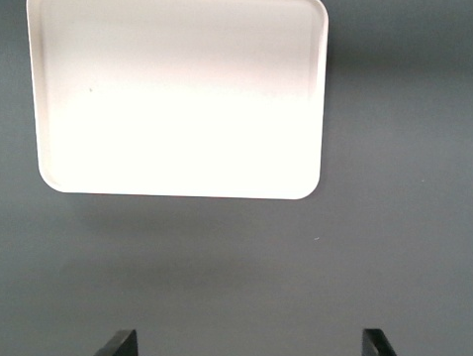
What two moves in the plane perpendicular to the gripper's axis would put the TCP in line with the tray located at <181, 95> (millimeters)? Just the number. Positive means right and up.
[-108, 151]
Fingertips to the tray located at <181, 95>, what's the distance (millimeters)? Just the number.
410
